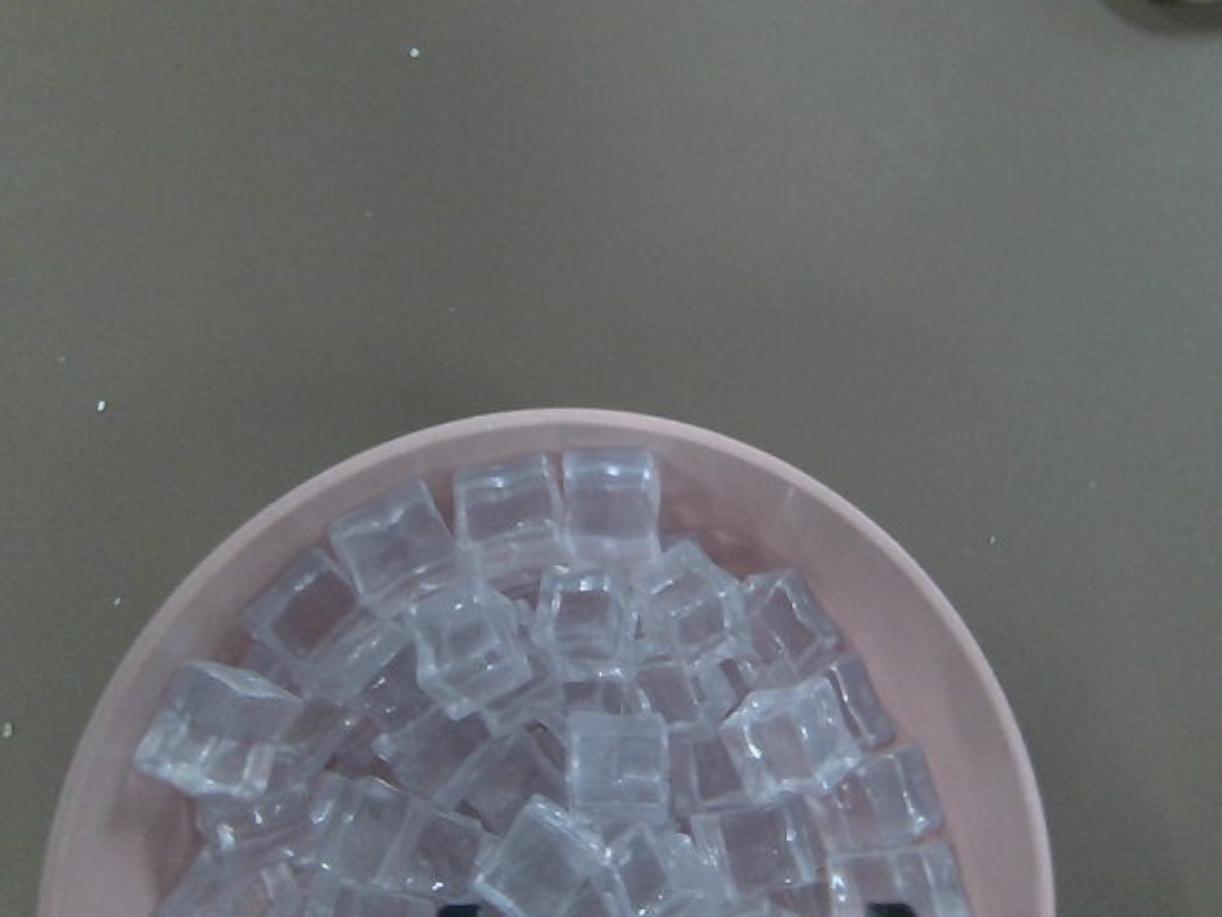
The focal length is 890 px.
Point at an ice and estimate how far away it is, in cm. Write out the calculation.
Location: (214, 734)
Opposite edges: (163, 705), (274, 760)
Span in pixels = sqrt((274 - 163)^2 + (760 - 705)^2) = 124 px
True span: about 2.6 cm
Distance = focal length * true span / span in pixels = 890 * 2.6 / 124 = 18.7 cm
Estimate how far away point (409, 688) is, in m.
0.201
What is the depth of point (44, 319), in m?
0.274
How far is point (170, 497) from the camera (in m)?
0.270
